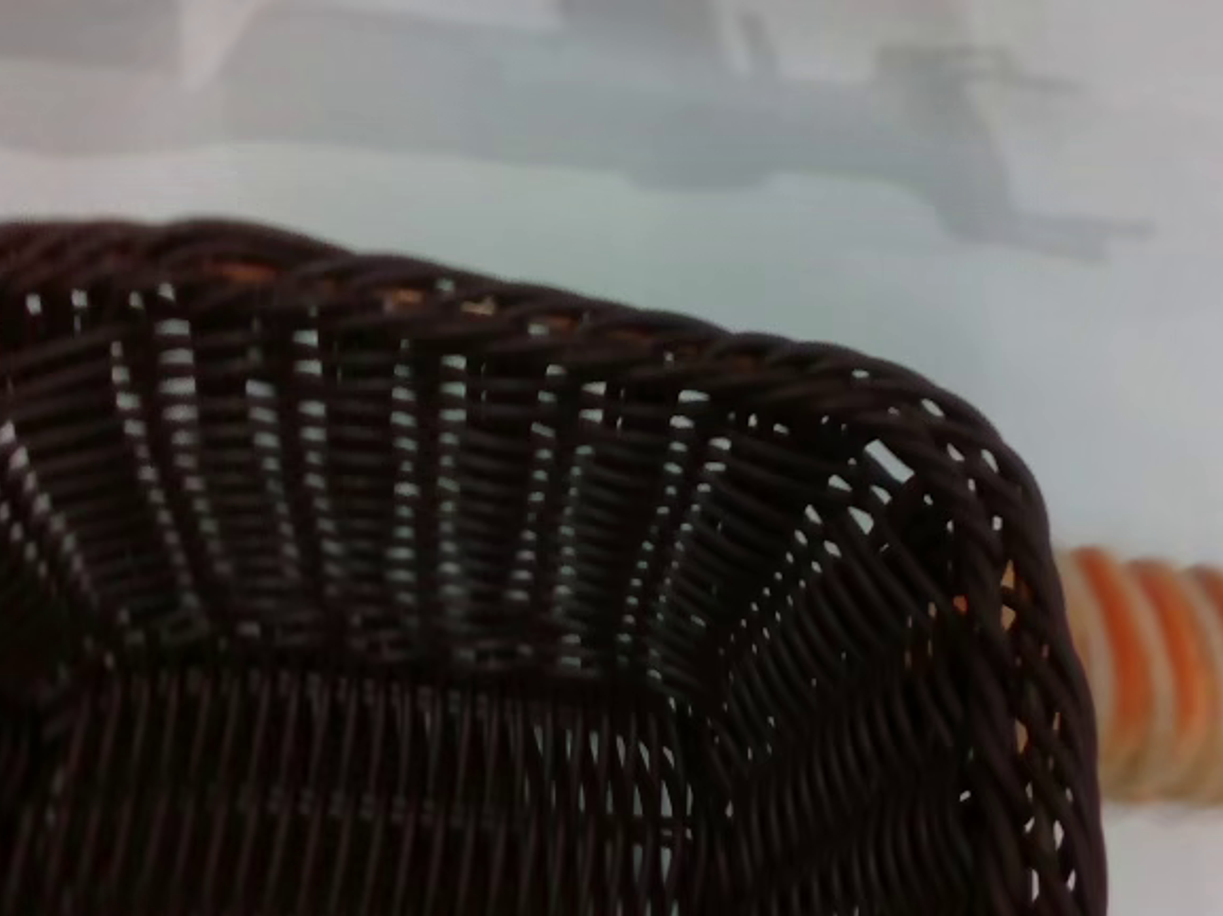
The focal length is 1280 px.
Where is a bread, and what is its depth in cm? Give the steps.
Pixel: (1204, 675)
Opposite edges: (1199, 567), (1199, 804)
Size in pixels = 804 - 567 = 237 px
Physical size: about 5.7 cm
Depth = focal length * physical size / size in pixels = 1280 * 5.7 / 237 = 30.8 cm
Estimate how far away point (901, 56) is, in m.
0.454
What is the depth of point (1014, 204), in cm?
43.3
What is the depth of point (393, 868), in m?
0.251
